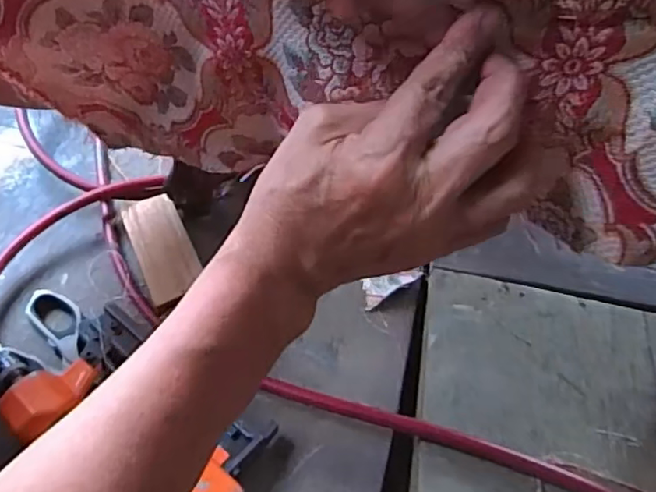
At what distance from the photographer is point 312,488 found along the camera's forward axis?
1.574 feet

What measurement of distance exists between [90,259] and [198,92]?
27.5 centimetres

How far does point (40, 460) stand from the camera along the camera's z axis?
9.69 inches

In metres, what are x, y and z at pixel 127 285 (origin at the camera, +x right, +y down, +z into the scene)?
(-0.197, 0.039, 0.565)

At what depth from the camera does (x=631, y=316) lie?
592mm

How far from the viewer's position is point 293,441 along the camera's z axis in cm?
50.0

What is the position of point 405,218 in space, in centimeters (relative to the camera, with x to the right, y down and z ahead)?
(3.2, -1.2, 25.7)

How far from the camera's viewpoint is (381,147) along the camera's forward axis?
248mm

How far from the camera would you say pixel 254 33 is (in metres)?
0.327

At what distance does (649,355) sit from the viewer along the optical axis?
1.870 ft

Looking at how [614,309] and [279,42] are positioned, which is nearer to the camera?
[279,42]

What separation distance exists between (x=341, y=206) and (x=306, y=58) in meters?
0.108

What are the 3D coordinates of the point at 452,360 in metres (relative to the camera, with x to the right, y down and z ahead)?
(0.107, 0.100, 0.545)

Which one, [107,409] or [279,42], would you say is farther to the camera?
[279,42]

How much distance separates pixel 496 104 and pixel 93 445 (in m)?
0.222

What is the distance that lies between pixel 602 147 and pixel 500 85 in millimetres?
75

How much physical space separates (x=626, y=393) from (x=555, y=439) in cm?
8.5

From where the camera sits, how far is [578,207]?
322 millimetres

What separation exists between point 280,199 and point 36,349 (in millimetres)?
369

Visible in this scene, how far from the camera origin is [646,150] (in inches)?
11.31

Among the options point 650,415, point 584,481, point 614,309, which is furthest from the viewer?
point 614,309

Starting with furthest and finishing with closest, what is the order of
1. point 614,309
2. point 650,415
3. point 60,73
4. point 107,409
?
point 614,309 → point 650,415 → point 60,73 → point 107,409
